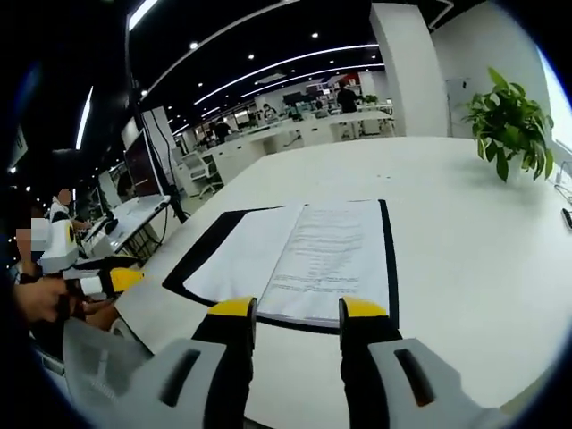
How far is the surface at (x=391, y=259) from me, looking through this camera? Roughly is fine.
About 11 inches
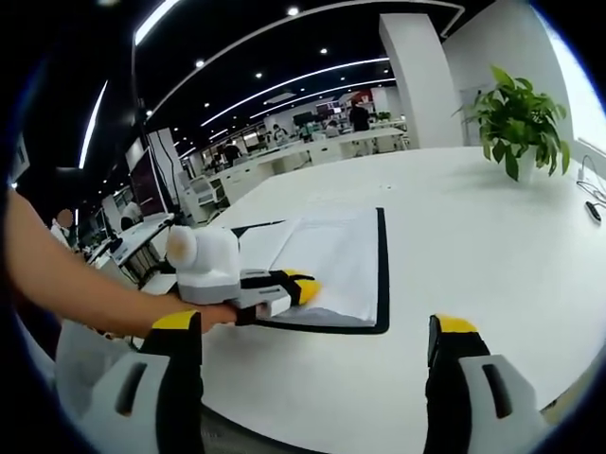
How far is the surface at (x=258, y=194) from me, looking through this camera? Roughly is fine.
About 37 inches
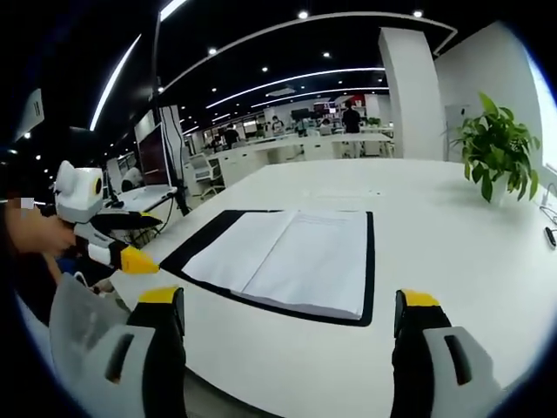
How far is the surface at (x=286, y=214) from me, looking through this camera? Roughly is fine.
About 20 inches
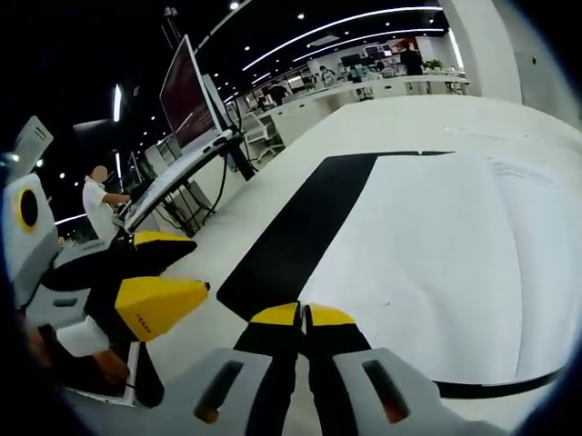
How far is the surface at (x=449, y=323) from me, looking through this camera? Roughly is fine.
About 3 inches
